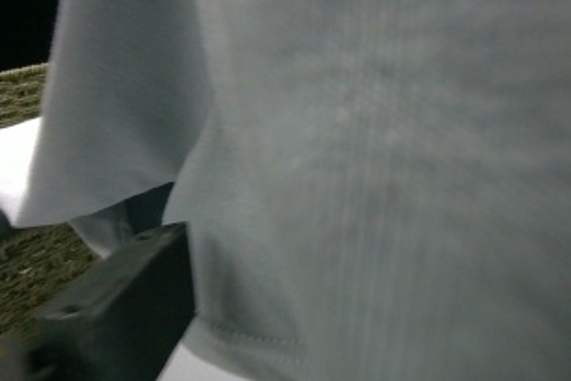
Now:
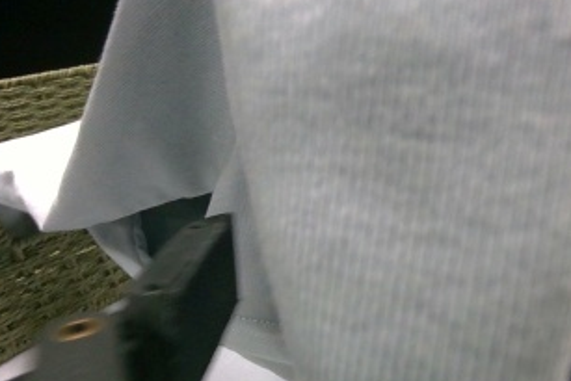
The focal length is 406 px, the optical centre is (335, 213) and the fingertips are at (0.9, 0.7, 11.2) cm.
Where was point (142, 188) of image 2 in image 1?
[121, 174]
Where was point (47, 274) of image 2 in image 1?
[33, 274]
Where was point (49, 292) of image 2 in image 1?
[36, 294]
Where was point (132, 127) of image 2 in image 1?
[104, 103]
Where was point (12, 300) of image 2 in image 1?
out of view
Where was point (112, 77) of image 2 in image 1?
[74, 44]
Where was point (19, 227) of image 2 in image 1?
[0, 226]
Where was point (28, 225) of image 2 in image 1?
[9, 224]
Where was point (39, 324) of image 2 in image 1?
[28, 327]
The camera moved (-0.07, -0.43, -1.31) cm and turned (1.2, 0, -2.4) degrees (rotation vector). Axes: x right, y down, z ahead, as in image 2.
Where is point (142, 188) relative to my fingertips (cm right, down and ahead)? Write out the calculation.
Match in image 1: (121, 174)
Lens distortion: small
With the camera's turn undone = (121, 174) rotated by (-1.2, 0, 2.4) degrees = (123, 174)
Parallax in x = 123 − 142 = -19 px
Pixels from centre = 123 − 335 = -212 px
Depth = (focal length × move right − pixels from centre × move ahead) ÷ parallax = (406 × (-0.07) − (-212) × (-1.31)) ÷ (-19) = (-28.42 − 277.72) ÷ (-19) = -306.14 ÷ (-19) = 16.1 cm
Right of the camera = (x − centre x) × depth ÷ focal length = (142 − 335) × 16.1 ÷ 406 = -7.7 cm
Down from the camera = (y − centre y) × depth ÷ focal length = (188 − 213) × 16.1 ÷ 406 = -1.0 cm
Offset = (right, down, depth) − fingertips = (-7.7, -1.0, 16.1) − (0.9, 0.7, 11.2) = (-8.6, -1.7, 4.9) cm
Between the fingers? no
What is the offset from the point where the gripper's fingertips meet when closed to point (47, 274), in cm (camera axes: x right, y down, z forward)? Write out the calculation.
Match in image 1: (33, 274)
Lens distortion: small
With the camera's turn undone = (33, 274) rotated by (-1.2, 0, 2.4) degrees = (30, 270)
Parallax in x = 30 − 47 = -17 px
Pixels from centre = 30 − 335 = -305 px
Depth = (focal length × move right − pixels from centre × move ahead) ÷ parallax = (406 × (-0.07) − (-305) × (-1.31)) ÷ (-17) = (-28.42 − 399.55) ÷ (-17) = -427.97 ÷ (-17) = 25.2 cm
Right of the camera ≈ -18.1 cm
Down from the camera ≈ 3.8 cm
Offset = (right, down, depth) − fingertips = (-18.1, 3.8, 25.2) − (0.9, 0.7, 11.2) = (-19.0, 3.1, 14.0) cm
Between the fingers? no
